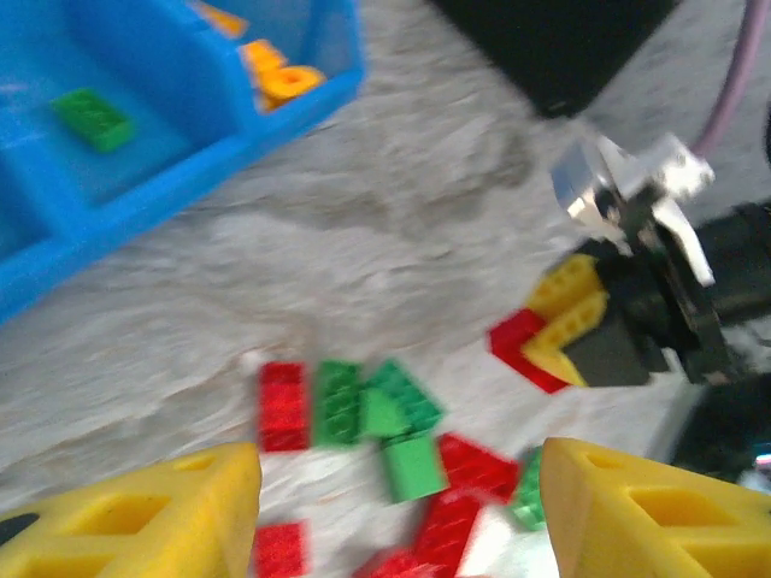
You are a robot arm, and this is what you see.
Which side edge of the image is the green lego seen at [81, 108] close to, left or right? left
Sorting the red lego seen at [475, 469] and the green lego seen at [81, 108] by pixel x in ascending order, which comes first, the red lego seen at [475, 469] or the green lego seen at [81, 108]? the green lego
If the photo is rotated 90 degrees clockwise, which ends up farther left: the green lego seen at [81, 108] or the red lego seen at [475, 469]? the red lego
